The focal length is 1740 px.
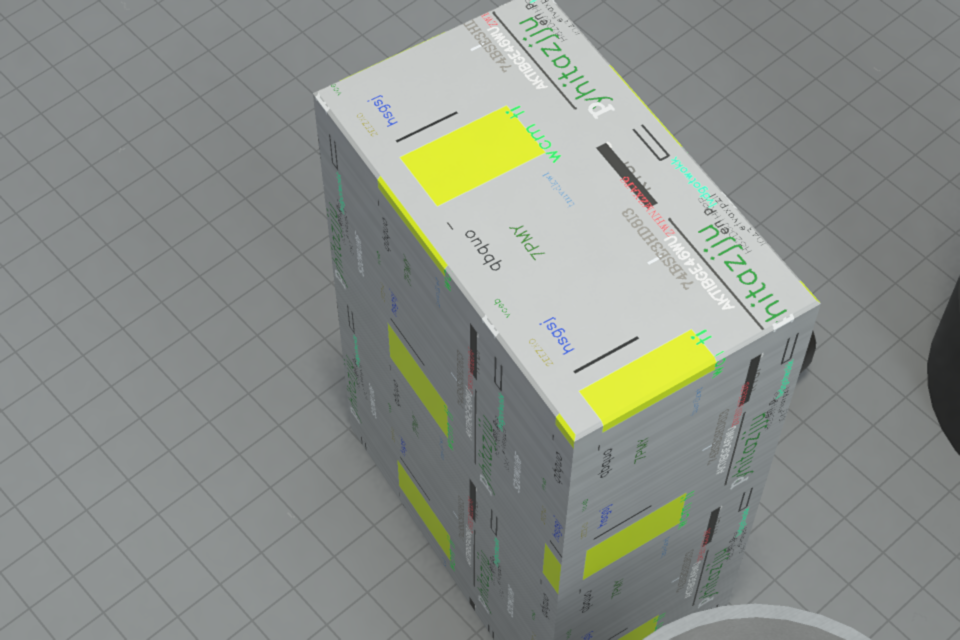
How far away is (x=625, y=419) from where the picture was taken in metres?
0.34

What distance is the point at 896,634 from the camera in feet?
1.55

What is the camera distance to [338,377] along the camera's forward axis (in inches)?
20.30

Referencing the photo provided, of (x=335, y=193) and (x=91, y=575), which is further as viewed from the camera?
(x=91, y=575)

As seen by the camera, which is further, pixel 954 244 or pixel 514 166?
pixel 954 244

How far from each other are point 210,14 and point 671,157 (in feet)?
0.88

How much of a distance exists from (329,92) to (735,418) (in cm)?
11.3

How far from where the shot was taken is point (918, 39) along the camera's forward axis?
59.0 centimetres

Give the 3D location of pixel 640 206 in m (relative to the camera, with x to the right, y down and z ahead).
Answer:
(0.034, -0.024, 0.363)

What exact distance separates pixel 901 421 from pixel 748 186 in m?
0.09

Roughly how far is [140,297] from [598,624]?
0.616ft

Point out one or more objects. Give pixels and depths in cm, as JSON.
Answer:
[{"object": "box", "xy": [553, 328], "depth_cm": 34.7}]

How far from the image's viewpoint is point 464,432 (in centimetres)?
40.0

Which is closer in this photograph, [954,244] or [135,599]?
[135,599]

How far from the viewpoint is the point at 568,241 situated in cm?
35.8

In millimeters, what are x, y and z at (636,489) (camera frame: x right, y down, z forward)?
(33, 36, 371)

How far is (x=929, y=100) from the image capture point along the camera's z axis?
575 millimetres

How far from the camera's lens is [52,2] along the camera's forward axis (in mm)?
597
